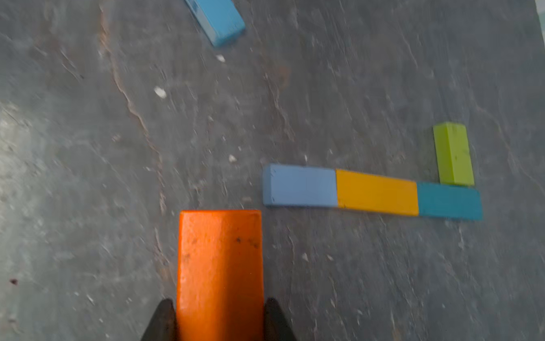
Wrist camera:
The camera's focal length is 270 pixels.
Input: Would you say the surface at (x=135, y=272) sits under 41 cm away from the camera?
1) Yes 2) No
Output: 1
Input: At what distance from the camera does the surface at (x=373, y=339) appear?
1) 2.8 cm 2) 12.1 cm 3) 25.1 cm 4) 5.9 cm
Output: 3
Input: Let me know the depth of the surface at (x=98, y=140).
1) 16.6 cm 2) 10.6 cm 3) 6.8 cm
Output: 1
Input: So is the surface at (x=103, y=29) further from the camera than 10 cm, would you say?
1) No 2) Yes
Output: 2
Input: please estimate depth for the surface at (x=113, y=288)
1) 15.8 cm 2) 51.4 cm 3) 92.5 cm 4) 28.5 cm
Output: 1
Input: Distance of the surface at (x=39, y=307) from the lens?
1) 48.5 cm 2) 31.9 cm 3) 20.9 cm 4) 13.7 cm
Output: 4
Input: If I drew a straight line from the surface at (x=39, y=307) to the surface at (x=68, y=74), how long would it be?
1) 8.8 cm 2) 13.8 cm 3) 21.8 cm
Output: 2
